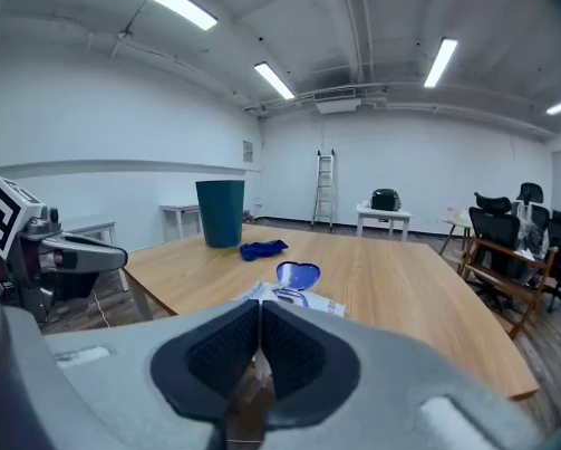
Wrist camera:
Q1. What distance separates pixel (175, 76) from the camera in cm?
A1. 191

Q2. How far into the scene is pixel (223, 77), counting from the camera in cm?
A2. 246

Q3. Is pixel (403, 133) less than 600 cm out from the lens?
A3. Yes

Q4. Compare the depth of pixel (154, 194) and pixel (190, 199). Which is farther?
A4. pixel (190, 199)

